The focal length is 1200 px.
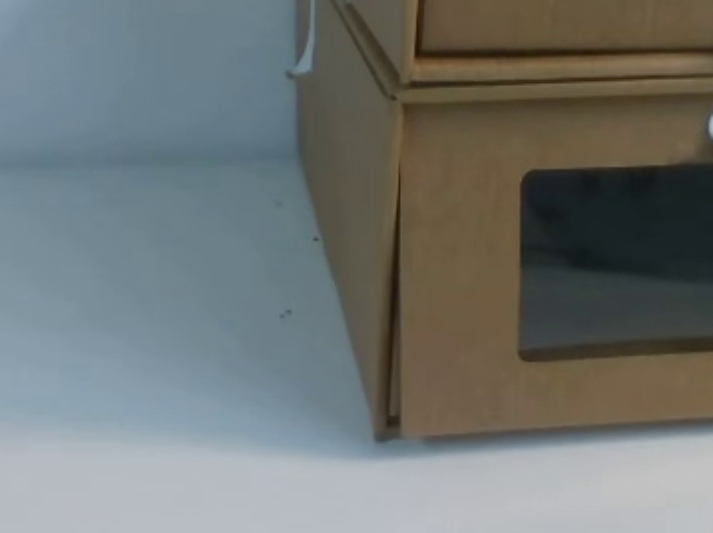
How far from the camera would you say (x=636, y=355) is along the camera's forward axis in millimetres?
460

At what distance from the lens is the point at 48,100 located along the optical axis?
72.0 centimetres

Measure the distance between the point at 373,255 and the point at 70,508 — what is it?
0.139 metres

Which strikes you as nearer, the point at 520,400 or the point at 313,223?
the point at 520,400

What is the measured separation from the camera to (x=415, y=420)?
0.455m

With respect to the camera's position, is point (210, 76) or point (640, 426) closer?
point (640, 426)

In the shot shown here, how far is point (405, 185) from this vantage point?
41.2 cm

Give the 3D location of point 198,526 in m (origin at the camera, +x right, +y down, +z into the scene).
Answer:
(-0.054, 0.089, 0.416)

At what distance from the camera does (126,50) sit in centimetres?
71.3

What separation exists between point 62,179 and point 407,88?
1.228 ft

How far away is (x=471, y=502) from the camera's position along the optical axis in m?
0.433

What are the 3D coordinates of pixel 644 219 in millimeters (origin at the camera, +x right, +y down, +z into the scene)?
(105, -17, 441)

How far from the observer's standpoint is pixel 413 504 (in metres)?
0.431

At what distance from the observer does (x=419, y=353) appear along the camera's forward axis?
44.2 cm

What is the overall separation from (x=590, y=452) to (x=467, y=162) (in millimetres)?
130

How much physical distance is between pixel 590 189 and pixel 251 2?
34.2 cm

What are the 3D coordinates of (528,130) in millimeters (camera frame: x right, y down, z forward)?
(59, -47, 410)

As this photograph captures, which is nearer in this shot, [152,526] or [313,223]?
[152,526]

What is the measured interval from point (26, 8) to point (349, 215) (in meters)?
0.286

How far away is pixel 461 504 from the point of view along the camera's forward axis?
1.417 feet

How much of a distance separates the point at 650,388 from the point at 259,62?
0.358 meters
